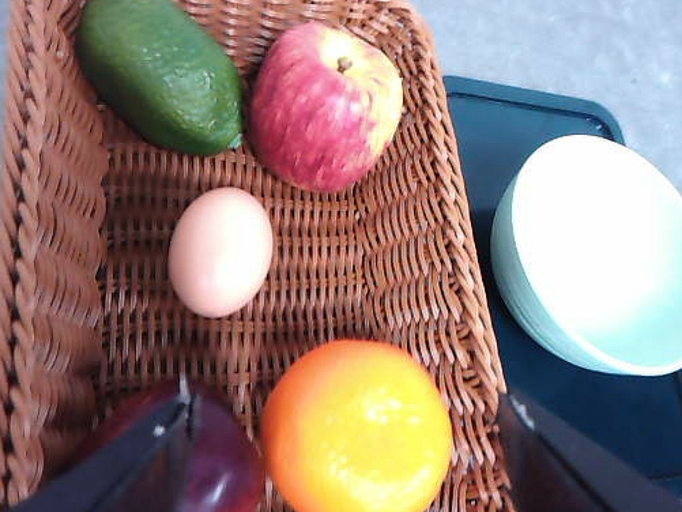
more remote of the dark red fruit at pixel <217, 481> and the spot at <377, 195>	the spot at <377, 195>
measured depth of the spot at <241, 30>	12.8 inches
the spot at <362, 44> minus the spot at <57, 309> depth	2.6 inches
